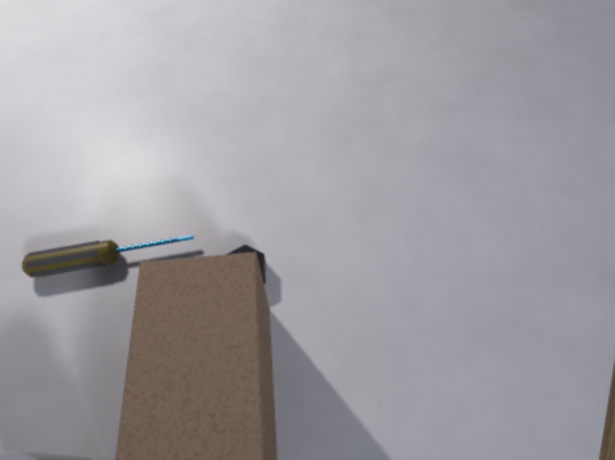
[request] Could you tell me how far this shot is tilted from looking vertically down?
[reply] 31°
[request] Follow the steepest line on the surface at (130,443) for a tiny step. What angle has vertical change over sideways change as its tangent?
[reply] 0°
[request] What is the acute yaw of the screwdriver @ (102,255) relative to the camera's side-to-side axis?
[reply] 12°
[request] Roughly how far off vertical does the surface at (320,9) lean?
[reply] 90°
